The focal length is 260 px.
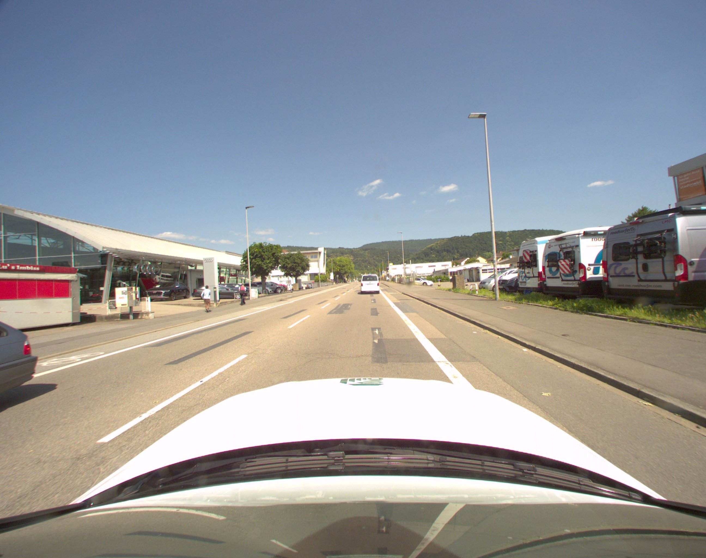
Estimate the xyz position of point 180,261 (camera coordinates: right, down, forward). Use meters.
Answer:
(-19.25, -1.67, 28.63)

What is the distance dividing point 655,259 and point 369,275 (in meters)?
20.3

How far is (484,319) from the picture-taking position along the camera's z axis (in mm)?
8359

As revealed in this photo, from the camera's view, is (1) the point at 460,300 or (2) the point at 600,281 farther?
(1) the point at 460,300

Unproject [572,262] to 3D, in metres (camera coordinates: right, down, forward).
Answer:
(7.47, -0.52, 9.21)

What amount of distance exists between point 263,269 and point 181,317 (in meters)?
15.4

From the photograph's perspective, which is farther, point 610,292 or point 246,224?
point 246,224

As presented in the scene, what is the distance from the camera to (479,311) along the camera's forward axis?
32.8 ft

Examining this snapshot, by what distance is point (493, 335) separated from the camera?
6762 millimetres

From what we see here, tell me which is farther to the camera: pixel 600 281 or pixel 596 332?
pixel 600 281

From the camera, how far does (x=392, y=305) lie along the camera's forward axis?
1496 cm

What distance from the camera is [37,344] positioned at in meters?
3.85

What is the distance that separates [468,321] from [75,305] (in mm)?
17852

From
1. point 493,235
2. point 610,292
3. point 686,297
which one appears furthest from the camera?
point 493,235

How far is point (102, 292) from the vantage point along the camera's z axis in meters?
21.0

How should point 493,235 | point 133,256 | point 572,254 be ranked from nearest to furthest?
point 572,254
point 493,235
point 133,256

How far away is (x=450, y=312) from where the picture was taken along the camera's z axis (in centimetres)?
1089

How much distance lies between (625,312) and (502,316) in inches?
113

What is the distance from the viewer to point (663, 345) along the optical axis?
453cm

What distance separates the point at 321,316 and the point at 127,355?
6.24 m

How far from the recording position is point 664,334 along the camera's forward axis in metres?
5.06

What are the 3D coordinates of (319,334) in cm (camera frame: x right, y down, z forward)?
(-108, 159, 750)

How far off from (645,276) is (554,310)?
2.33 metres
